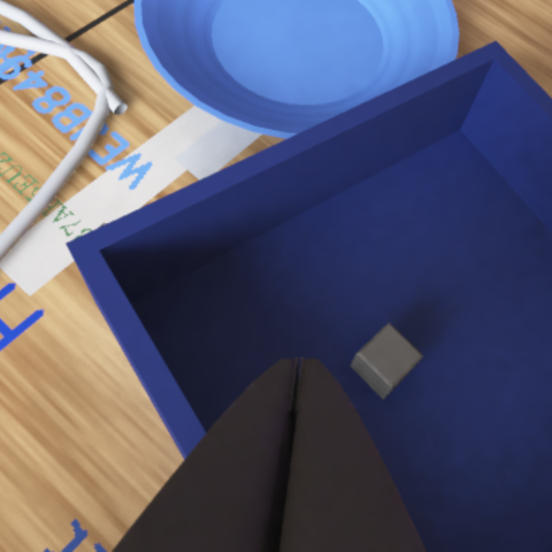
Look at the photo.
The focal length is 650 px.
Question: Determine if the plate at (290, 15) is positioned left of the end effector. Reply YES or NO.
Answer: YES

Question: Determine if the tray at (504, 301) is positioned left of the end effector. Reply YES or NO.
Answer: NO

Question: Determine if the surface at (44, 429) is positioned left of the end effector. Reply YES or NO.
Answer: YES

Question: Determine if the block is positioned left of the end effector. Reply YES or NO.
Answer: NO

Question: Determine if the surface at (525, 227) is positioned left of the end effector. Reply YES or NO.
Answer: NO

